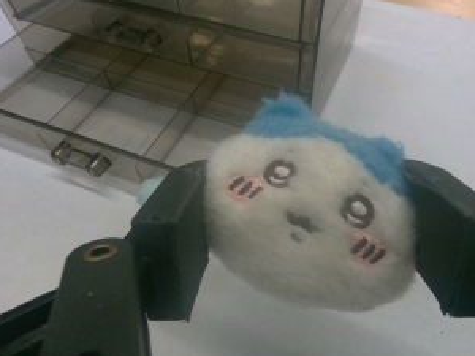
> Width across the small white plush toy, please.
About 5.2cm.
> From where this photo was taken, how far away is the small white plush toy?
About 7.0cm.
